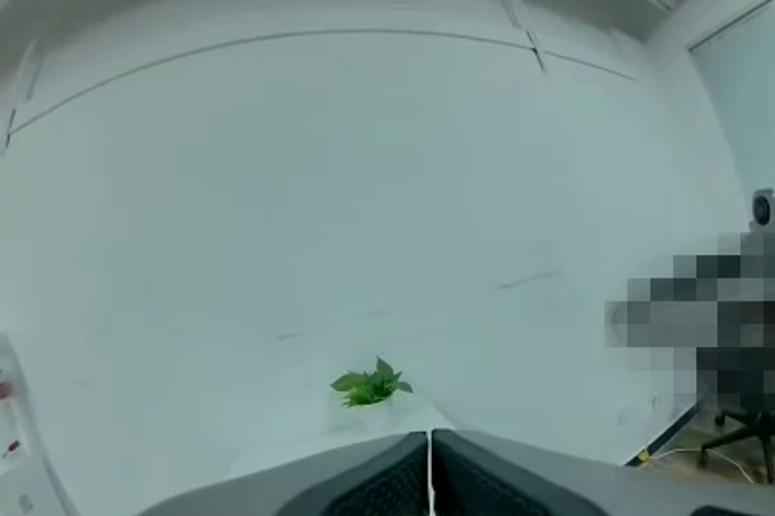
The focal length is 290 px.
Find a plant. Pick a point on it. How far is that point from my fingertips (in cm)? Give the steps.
Where the fingertips would meet: pixel (439, 429), depth ≈ 11.0 cm
Plant: pixel (371, 384), depth ≈ 73.7 cm
Ahead = object depth - fingertip depth = 73.7 - 11.0 = 62.7 cm
Right of the fingertips ≈ -13.6 cm
Down from the fingertips ≈ 17.9 cm
Total distance = √(ahead² + right² + down²) = √(62.7² + (-13.6)² + 17.9²) = 66.6 cm
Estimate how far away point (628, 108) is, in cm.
126.9
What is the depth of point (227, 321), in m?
0.741
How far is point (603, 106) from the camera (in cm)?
120.1
